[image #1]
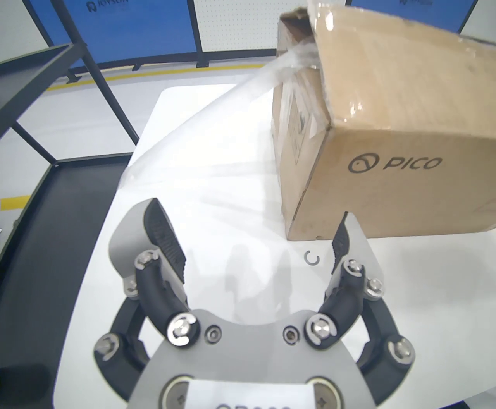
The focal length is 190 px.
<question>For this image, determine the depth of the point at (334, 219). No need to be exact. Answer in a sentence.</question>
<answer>In this image, the depth of the point at (334, 219) is roughly 186 millimetres.</answer>
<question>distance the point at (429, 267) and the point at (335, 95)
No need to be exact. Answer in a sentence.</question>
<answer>The actual distance between the point at (429, 267) and the point at (335, 95) is close to 249 millimetres.</answer>
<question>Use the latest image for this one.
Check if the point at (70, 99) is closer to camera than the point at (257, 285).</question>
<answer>no</answer>
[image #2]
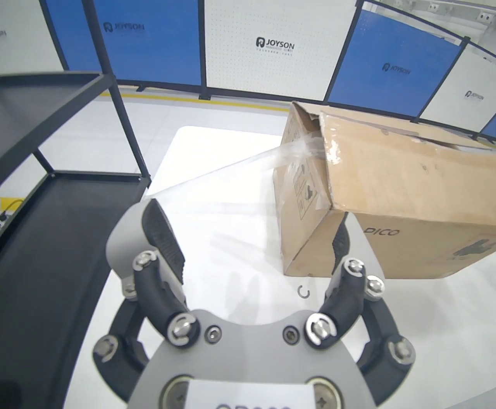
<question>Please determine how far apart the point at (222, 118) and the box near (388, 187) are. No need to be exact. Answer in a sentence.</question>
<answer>distance from the point at (222, 118) to the box near (388, 187) is roughly 2011 millimetres</answer>
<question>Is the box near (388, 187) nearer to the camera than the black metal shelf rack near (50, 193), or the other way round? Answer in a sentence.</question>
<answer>Of the black metal shelf rack near (50, 193) and the box near (388, 187), the camera is closer to the box.</answer>
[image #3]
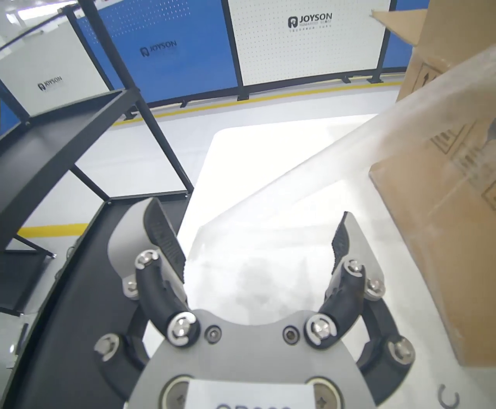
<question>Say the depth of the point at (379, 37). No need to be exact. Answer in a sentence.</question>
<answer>The point at (379, 37) lies at roughly 1646 millimetres from the camera.</answer>
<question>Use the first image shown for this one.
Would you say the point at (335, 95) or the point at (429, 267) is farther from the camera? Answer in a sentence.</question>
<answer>Out of the point at (335, 95) and the point at (429, 267), the one further from the camera is the point at (429, 267).</answer>
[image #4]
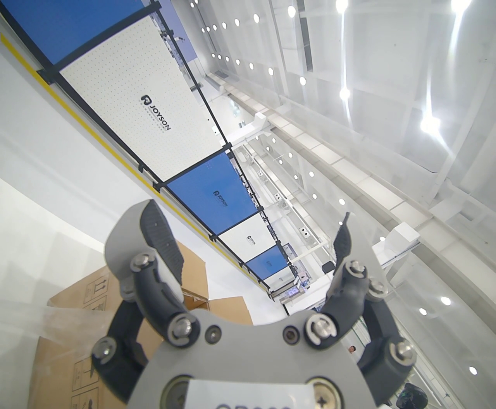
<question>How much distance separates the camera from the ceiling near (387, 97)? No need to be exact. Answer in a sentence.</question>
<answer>Seen from the camera, the ceiling near (387, 97) lies at a depth of 4505 millimetres.</answer>
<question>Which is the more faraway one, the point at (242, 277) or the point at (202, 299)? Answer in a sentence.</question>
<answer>In terms of distance to the camera, between the point at (242, 277) and the point at (202, 299) the larger belongs to the point at (242, 277).</answer>
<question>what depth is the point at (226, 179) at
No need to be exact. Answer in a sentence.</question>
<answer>From the lens, the point at (226, 179) is about 2851 millimetres away.</answer>
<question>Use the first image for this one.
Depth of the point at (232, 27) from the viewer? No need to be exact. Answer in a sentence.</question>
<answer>The scene depth at the point at (232, 27) is 1741 millimetres.</answer>
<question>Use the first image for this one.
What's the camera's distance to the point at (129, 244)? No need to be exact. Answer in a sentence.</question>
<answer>The point at (129, 244) is at a depth of 83 millimetres.</answer>
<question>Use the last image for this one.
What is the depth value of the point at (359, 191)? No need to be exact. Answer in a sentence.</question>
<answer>The camera sees the point at (359, 191) at a depth of 6242 millimetres.</answer>
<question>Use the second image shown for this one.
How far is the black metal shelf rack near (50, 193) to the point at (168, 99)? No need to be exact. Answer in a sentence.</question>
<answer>The 3D distance between the black metal shelf rack near (50, 193) and the point at (168, 99) comes to 1866 millimetres.</answer>
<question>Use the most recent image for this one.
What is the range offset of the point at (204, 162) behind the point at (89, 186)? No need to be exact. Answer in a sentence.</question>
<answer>With the point at (89, 186) set to zero depth, the point at (204, 162) sits at 1145 millimetres.</answer>
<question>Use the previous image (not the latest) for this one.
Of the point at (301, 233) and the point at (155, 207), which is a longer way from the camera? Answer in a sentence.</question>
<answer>Comparing the point at (301, 233) with the point at (155, 207), the object at greater depth is the point at (301, 233).</answer>
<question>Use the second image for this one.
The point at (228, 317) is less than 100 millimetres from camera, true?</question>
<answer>no</answer>
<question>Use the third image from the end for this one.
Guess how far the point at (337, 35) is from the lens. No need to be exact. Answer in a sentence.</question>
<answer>The z-distance from the camera to the point at (337, 35) is 1804 millimetres.</answer>
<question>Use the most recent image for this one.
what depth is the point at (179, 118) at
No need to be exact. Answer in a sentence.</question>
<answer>The depth of the point at (179, 118) is 2075 millimetres.</answer>
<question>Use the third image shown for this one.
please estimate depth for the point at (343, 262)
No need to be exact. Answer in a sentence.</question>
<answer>In camera coordinates, the point at (343, 262) has a depth of 85 millimetres.</answer>
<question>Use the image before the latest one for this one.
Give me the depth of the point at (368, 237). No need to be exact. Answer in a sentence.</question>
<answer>Relative to the camera, the point at (368, 237) sits at a depth of 215 millimetres.</answer>
